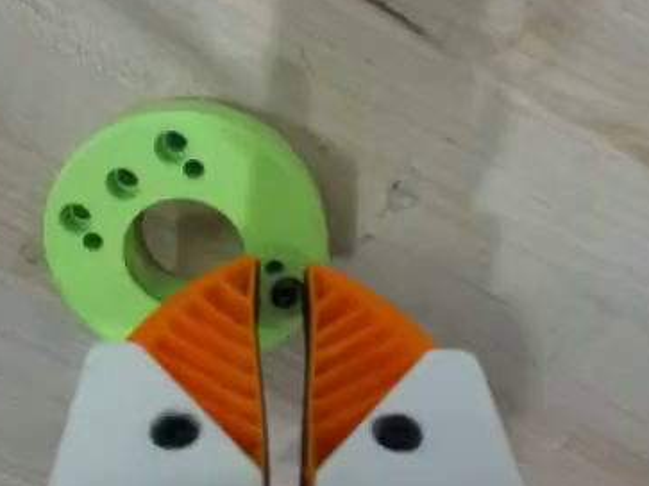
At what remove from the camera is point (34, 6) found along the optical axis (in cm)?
18.6

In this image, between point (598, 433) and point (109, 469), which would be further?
point (598, 433)

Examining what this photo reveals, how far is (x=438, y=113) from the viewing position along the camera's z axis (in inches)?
8.13

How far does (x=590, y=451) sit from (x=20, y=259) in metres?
0.225

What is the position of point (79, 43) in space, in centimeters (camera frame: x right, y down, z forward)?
(-7.2, -5.9, 19.0)

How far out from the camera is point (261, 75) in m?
0.198

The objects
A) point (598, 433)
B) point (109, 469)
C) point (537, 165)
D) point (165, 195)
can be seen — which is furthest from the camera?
point (598, 433)

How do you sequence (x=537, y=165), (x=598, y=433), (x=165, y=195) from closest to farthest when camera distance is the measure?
(x=165, y=195) → (x=537, y=165) → (x=598, y=433)

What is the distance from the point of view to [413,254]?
225 millimetres

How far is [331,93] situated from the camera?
0.202m

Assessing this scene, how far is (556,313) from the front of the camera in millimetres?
238

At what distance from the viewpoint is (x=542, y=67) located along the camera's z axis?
0.667 feet

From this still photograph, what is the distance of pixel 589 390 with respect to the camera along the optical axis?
252 mm

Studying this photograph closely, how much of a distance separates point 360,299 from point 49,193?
0.106 meters

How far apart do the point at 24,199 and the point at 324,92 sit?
10.2 cm

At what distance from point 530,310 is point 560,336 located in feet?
0.055

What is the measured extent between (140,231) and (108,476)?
9.9 centimetres

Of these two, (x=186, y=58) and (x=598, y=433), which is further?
(x=598, y=433)

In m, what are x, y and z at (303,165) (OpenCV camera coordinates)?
(-0.007, -0.023, 0.198)

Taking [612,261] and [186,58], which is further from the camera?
[612,261]

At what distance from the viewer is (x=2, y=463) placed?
0.251m

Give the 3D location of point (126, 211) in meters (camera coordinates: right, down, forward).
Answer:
(-0.059, -0.009, 0.191)

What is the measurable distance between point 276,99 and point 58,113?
0.220ft
